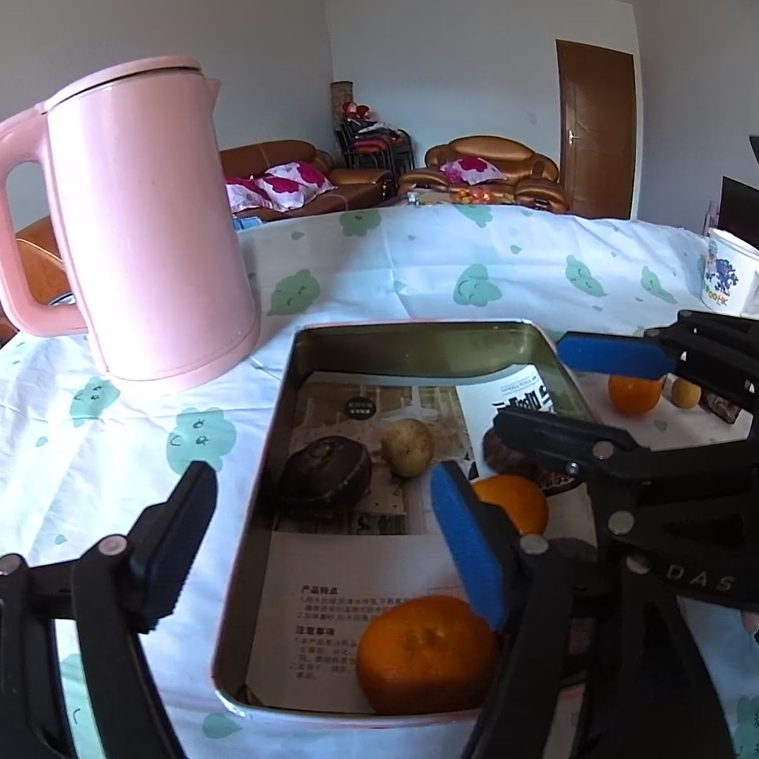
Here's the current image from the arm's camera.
**Question:** If the pink kettle were moved to the other side of the small yellowish fruit located at [407, 448], which way would it travel in the picture, right or left?
1: left 2: right
**Answer:** 2

**Question:** Suppose the small yellowish fruit located at [407, 448] leans over sideways onto the pink kettle. Which side of the small yellowish fruit located at [407, 448] should be propped, right or left, camera's view?
1: left 2: right
**Answer:** 1

**Question:** Using a depth slice that isolates whichever of the big orange located at [426, 655] and the pink kettle is nearer, would the slice contain the pink kettle?
1: yes 2: no
**Answer:** 2

**Question:** If a loop walks image rows from top to bottom, which of the pink kettle or the small yellowish fruit located at [407, 448] does it hit first?
1: the small yellowish fruit 2: the pink kettle
**Answer:** 2

**Question:** Using a depth slice that isolates whichever of the big orange located at [426, 655] and the pink kettle is nearer, would the slice exclude the pink kettle?
1: no 2: yes
**Answer:** 2

